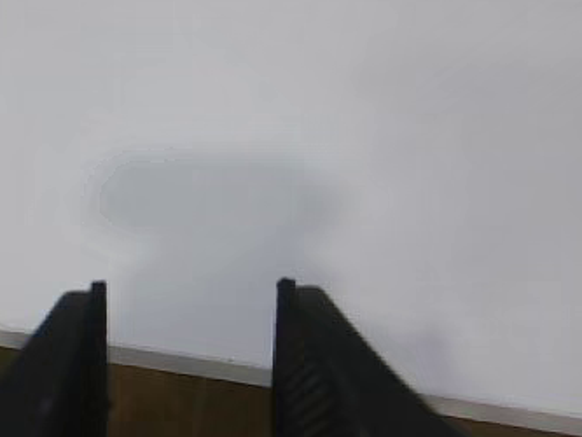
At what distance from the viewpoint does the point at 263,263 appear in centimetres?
37.4

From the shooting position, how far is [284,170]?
0.400 meters

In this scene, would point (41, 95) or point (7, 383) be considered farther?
point (41, 95)

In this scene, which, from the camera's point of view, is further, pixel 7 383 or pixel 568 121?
pixel 568 121

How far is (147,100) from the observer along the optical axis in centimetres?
41.1

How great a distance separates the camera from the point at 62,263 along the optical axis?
0.362 meters

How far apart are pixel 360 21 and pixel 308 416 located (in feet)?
1.242

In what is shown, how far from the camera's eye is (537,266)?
391 millimetres

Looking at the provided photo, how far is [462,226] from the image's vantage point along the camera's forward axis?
1.302 feet

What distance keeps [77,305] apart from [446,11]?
0.393 meters

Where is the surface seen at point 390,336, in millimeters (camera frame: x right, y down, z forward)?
(40, 48, 365)

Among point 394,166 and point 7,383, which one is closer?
point 7,383

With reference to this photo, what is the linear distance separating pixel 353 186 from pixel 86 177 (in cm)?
12.3

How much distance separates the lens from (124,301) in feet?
1.170

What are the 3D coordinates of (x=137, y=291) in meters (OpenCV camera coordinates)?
(-0.065, 0.031, 0.360)

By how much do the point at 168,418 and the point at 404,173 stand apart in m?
0.821

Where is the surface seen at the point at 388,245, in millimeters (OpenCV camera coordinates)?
(43, 12, 387)

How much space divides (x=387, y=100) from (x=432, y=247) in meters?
0.082

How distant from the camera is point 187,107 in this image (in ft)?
1.351

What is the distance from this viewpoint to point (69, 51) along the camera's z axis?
42.0cm

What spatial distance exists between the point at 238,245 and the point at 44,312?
0.088 metres
